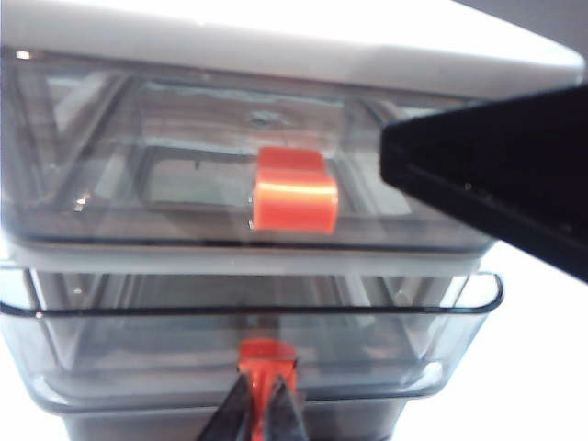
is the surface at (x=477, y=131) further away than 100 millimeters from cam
no
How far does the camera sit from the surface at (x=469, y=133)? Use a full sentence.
In this image, the depth of the surface at (x=469, y=133) is roughly 70 millimeters.
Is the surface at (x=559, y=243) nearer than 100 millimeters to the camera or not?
yes
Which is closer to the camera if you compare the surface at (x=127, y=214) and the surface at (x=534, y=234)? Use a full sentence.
Between the surface at (x=127, y=214) and the surface at (x=534, y=234), the lens is nearest to the surface at (x=534, y=234).
